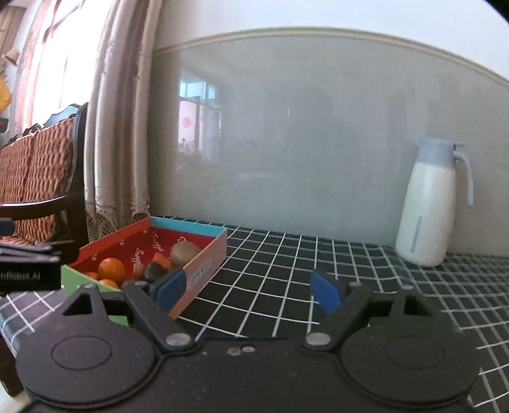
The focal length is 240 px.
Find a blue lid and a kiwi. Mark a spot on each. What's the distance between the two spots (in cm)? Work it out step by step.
Blue lid: at (435, 152), depth ≈ 35.0 cm
Kiwi: at (184, 253), depth ≈ 34.3 cm
Offset in the image plane ≈ 49.9 cm
Depth offset = 35.0 − 34.3 = 0.7 cm
Distance = √(offset in the image plane² + depth offset²) = √(49.9² + 0.7²) = 49.9 cm
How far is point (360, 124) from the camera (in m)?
0.490
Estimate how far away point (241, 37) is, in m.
0.523
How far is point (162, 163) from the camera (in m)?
0.679
